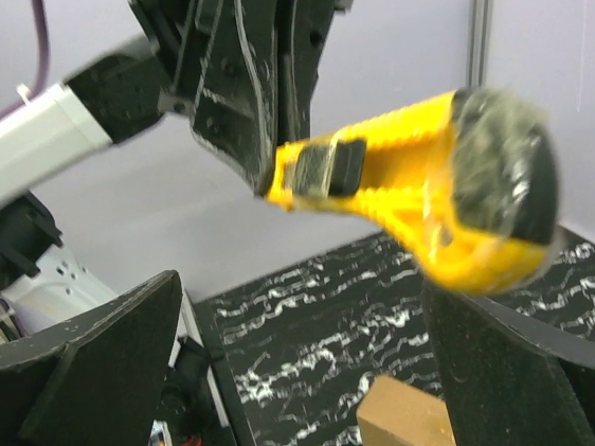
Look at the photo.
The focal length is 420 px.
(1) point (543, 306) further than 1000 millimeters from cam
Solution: nope
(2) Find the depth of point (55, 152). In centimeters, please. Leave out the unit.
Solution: 33.3
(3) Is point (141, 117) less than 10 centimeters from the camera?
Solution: nope
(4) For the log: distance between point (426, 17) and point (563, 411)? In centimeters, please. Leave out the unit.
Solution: 86.4
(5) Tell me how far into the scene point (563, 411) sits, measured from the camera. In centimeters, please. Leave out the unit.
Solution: 6.6
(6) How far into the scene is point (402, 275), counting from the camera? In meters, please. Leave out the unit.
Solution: 0.785
